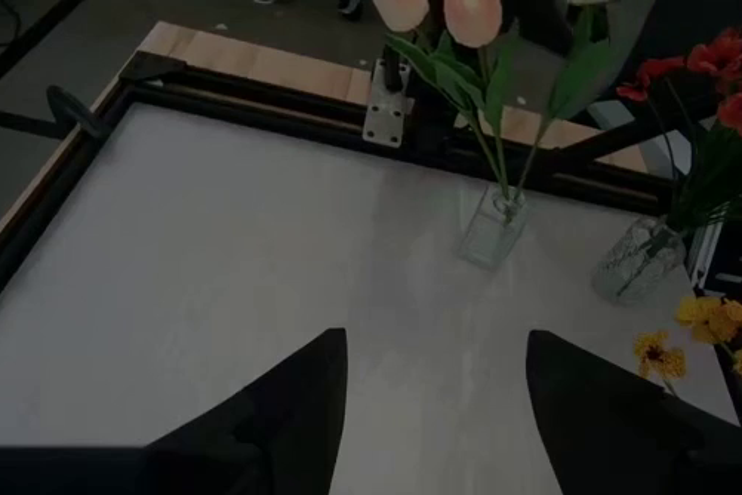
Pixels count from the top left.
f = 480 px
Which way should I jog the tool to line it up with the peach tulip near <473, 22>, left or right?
The peach tulip near <473, 22> is positioned to the gripper's right.
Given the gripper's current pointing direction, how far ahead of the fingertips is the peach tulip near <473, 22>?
The forward distance from the fingertips along the approach axis to the peach tulip near <473, 22> is 21.9 cm.
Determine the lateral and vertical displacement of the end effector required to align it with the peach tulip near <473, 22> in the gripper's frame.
Aligning the claw with the peach tulip near <473, 22> in the end effector's frame takes 3.3 cm right and 9.7 cm up.
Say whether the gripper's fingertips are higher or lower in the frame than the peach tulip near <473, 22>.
The gripper's fingertips are lower in the frame.
